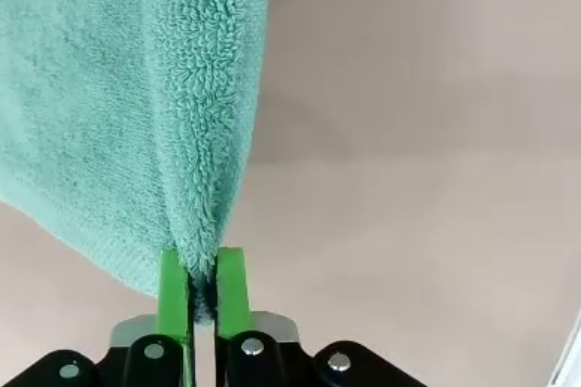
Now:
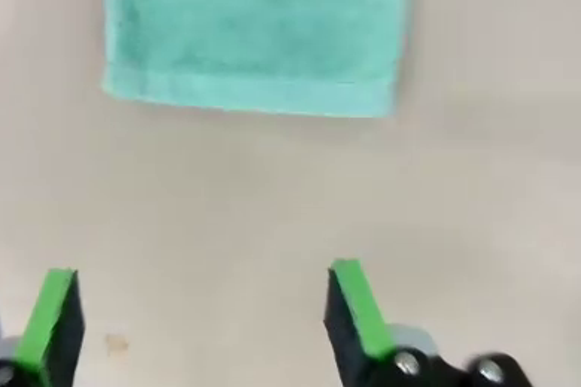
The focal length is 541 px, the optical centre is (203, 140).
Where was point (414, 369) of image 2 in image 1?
on the gripper
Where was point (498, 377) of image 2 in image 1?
on the gripper
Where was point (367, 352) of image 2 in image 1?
on the gripper
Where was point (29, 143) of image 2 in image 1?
out of view
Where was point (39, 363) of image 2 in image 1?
on the gripper
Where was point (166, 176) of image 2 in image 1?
out of view
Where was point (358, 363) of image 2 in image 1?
on the gripper
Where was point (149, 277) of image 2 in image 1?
out of view
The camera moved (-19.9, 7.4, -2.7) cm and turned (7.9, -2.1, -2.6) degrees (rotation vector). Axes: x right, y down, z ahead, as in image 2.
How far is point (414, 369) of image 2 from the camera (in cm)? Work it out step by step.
Match in image 1: it moves with the camera, so can't triangulate
Depth: about 9.5 cm
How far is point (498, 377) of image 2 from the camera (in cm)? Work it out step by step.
Match in image 1: it moves with the camera, so can't triangulate
Depth: about 8.9 cm
